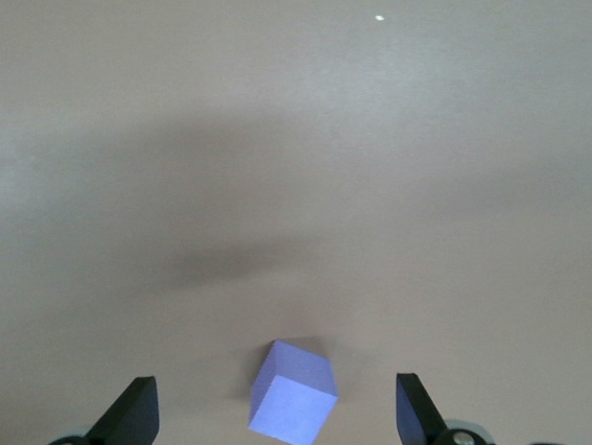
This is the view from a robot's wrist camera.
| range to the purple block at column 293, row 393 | 0.343 m |
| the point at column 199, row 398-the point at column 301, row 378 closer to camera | The point at column 301, row 378 |
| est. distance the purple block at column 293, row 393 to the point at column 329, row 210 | 0.162 m |
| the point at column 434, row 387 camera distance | 0.414 m |
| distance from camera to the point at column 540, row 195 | 0.367 m |
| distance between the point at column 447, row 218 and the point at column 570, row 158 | 0.122 m |
